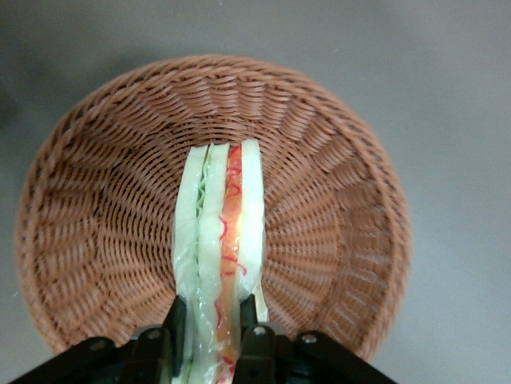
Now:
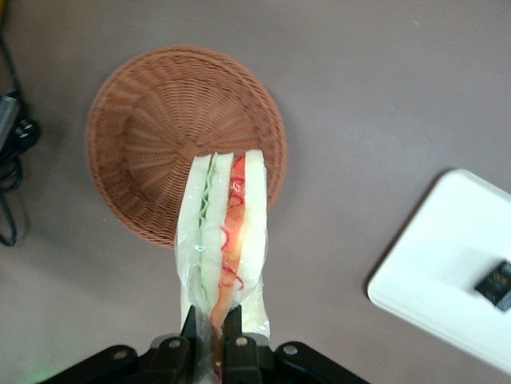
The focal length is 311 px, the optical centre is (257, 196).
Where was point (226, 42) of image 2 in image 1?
[349, 97]
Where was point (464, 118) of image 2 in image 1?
out of view
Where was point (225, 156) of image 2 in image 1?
moved
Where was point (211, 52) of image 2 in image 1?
[345, 109]
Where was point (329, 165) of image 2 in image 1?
[420, 337]
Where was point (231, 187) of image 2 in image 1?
moved
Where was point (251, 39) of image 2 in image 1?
[388, 109]
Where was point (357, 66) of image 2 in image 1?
out of view
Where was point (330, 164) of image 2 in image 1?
[421, 336]
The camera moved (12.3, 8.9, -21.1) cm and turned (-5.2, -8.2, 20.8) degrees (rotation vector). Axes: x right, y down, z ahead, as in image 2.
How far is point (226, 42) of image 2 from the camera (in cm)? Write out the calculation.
Match in image 1: (349, 97)
Lens distortion: small
Without the rotation = (349, 97) rotated by (5.2, 8.2, -20.8) degrees = (352, 23)
Shift in x = 352 - 226 = 126 px
Pixels from centre = 352 - 257 = 95 px
Depth = (focal length · move right - pixels from centre · move ahead) / shift = (311 · 12.3 - 95 · (-21.1)) / 126 = (3825.3 - (-2004.5)) / 126 = 5829.8 / 126 = 46.3 cm
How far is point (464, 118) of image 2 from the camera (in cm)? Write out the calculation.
Match in image 1: out of view, so can't triangulate
Depth by eye ≈ 47.0 cm
